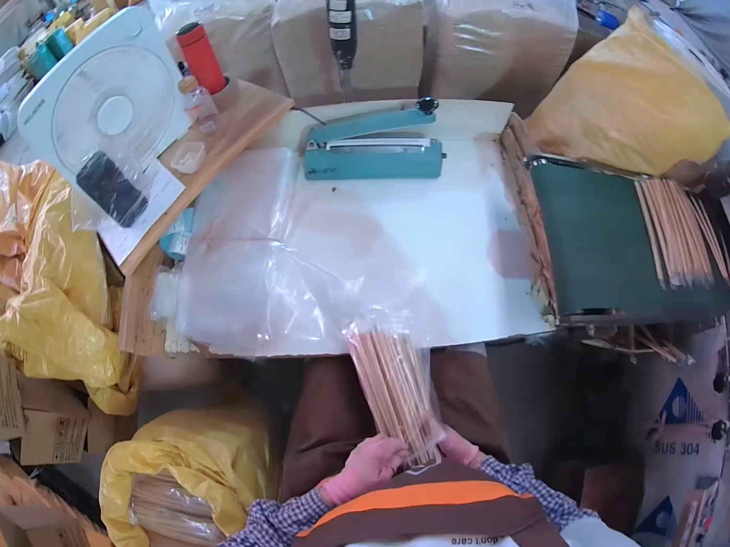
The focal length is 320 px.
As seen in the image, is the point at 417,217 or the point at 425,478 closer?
the point at 425,478

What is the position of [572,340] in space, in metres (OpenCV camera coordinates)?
(0.742, 0.245, 0.965)

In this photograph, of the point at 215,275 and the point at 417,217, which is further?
the point at 417,217

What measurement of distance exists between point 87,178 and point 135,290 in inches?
9.62

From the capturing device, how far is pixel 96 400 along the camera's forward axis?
24.96 inches

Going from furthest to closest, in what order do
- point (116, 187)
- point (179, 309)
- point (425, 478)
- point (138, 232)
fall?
point (179, 309) → point (138, 232) → point (116, 187) → point (425, 478)

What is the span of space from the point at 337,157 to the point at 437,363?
18.78 inches

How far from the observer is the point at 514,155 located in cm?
69.0

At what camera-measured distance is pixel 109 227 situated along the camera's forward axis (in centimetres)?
54.1

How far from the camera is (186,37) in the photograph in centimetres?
45.3

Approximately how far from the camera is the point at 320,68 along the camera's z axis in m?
0.935

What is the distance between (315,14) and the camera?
0.733m

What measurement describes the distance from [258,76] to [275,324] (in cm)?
95.3

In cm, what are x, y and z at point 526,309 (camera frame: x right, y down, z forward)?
(32.3, 7.4, 58.7)

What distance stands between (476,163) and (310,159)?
0.394 m

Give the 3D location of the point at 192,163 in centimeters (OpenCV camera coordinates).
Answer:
(-35.1, -22.1, 55.9)

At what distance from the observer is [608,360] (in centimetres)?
97.5

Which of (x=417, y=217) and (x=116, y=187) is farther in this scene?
(x=417, y=217)

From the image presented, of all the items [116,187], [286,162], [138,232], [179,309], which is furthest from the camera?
[286,162]

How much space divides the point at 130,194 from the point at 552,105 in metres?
1.028

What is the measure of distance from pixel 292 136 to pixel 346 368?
54.2 centimetres

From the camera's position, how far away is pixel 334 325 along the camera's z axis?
0.575 meters

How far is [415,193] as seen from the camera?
0.702 m
